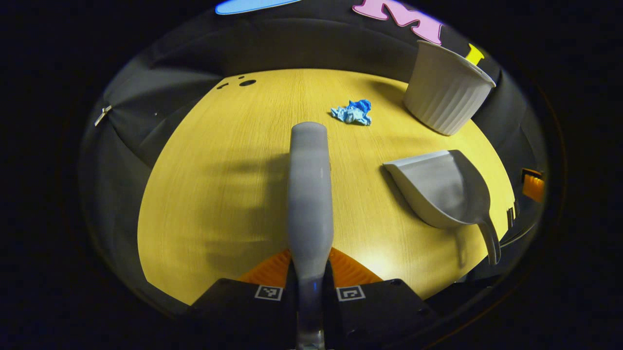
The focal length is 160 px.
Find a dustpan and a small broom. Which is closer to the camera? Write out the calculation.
Dustpan: at (443, 186), depth ≈ 18.3 cm
Small broom: at (309, 194), depth ≈ 11.4 cm
Compare the depths: 11.4 < 18.3
Closer: small broom
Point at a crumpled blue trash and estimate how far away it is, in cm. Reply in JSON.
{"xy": [352, 112], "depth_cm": 23.7}
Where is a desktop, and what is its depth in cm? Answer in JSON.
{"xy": [219, 194], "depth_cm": 17.6}
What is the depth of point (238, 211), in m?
0.17
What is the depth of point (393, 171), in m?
0.19
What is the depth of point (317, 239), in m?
0.10
